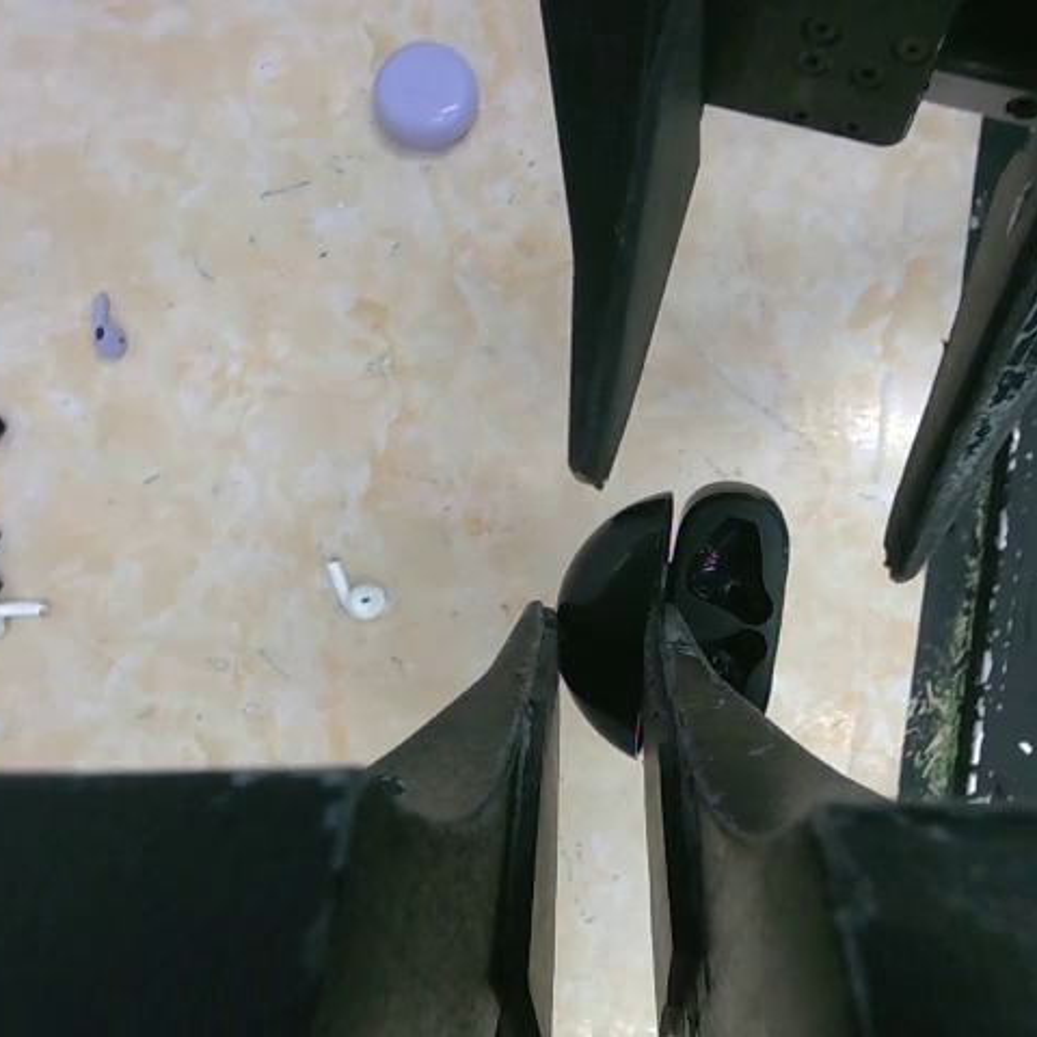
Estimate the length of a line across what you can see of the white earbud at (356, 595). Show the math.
Actual size ≈ 2.9 cm
Opposite edges: (329, 577), (381, 612)
Size in the image = √((381 - 329)² + (612 - 577)²) = 63 px
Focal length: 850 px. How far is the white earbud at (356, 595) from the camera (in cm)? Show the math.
Distance = focal length · actual size / size in the image = 850 · 2.9 / 63 = 39.1 cm
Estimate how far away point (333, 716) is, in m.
0.375
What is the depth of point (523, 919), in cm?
7.2
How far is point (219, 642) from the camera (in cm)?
37.8
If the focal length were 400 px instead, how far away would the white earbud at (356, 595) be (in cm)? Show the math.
Distance = focal length · actual size / size in the image = 400 · 2.9 / 63 = 18.4 cm
